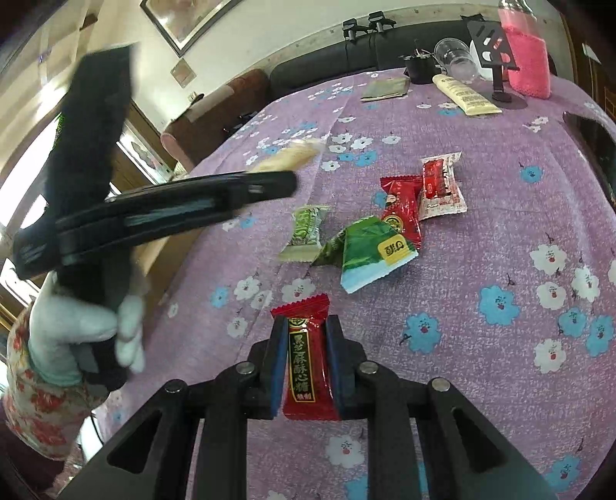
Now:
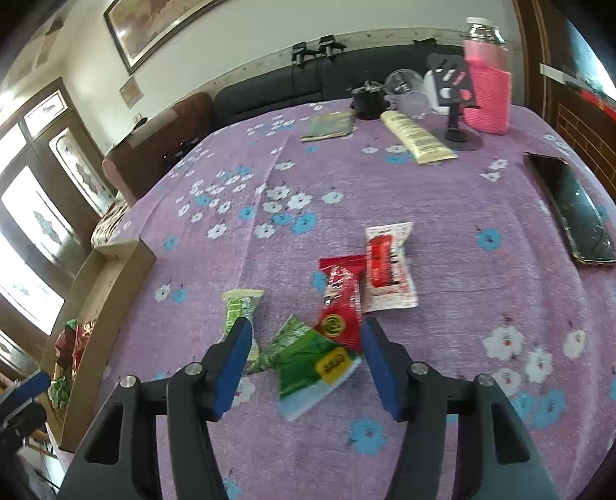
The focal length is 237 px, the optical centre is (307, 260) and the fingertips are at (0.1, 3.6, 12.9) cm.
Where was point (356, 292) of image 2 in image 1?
[413, 202]
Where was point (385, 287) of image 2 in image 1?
[438, 198]
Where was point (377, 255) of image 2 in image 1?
[431, 173]
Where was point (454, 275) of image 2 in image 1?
[501, 197]
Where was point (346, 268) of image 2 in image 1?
[404, 184]
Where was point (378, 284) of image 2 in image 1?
[432, 196]
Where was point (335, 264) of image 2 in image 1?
[394, 180]
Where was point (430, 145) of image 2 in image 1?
[477, 101]
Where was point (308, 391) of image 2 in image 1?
[369, 268]
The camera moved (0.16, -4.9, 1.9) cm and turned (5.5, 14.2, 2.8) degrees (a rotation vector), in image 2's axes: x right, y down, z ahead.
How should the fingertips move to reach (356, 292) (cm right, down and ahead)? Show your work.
Same point in image 1: (413, 202)
Lens distortion: too large to triangulate
Depth by eye ≈ 14.2 cm
Right of the camera = (x − centre x) × depth / focal length = (356 − 307) × 14.2 / 237 = 2.9 cm
Down from the camera = (y − centre y) × depth / focal length = (292 − 260) × 14.2 / 237 = 1.9 cm
From the fingertips = (right, down, depth) − fingertips = (2.9, 1.9, 14.2) − (0.1, 3.6, 12.9) = (2.8, -1.7, 1.3) cm
If I closed now, would that point be between the fingertips? no
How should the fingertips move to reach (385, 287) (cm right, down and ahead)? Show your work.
Same point in image 1: (438, 198)
Lens distortion: too large to triangulate
Depth by eye ≈ 14.5 cm
Right of the camera ≈ 5.0 cm
Down from the camera ≈ 1.7 cm
From the fingertips = (right, down, depth) − fingertips = (5.0, 1.7, 14.5) − (0.1, 3.6, 12.9) = (4.9, -1.9, 1.6) cm
If I closed now, would that point be between the fingertips? no
